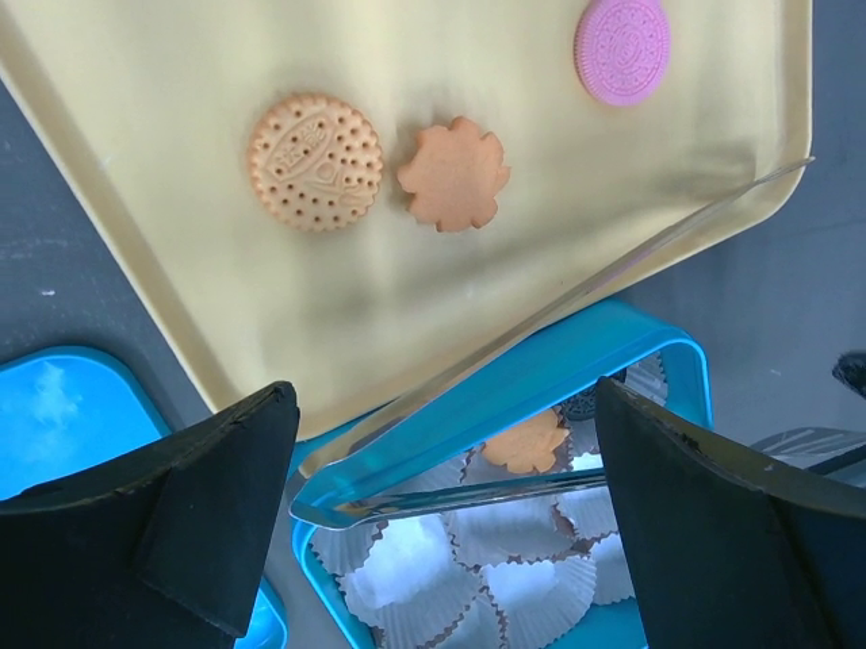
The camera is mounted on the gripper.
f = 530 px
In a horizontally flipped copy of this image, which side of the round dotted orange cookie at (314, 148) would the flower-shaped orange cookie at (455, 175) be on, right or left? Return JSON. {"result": "left"}
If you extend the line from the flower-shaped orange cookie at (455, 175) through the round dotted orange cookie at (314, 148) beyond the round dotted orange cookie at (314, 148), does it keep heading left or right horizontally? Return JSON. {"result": "left"}
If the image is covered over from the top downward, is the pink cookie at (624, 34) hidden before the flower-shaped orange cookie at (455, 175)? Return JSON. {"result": "yes"}
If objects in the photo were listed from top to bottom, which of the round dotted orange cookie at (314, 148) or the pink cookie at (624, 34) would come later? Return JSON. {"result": "the round dotted orange cookie"}
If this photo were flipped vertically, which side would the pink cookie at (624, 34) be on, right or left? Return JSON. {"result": "right"}
